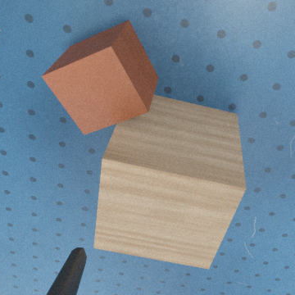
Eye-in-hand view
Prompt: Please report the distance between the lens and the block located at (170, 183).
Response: It's 4.6 in away.

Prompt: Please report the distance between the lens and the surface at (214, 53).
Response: It's 5.4 in away.

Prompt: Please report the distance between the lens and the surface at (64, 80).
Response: It's 4.8 in away.

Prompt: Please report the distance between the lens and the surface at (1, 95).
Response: It's 6.6 in away.

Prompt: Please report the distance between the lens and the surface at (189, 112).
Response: It's 5.8 in away.

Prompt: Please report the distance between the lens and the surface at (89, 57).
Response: It's 4.6 in away.

